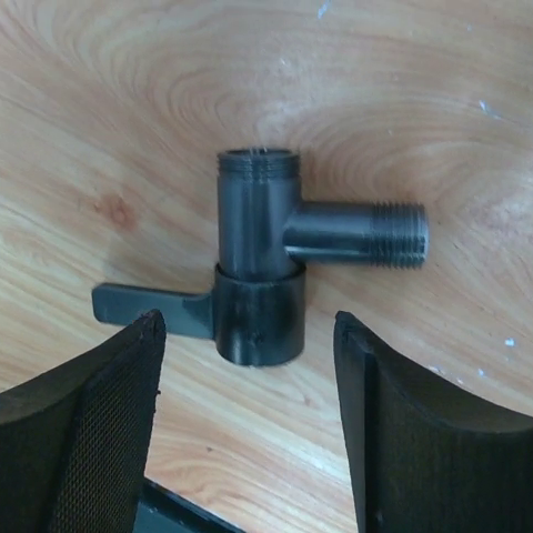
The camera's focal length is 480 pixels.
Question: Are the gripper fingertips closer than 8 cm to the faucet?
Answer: yes

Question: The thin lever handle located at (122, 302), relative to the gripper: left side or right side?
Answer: left

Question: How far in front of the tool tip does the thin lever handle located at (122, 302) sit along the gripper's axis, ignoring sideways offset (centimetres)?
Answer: 1.8

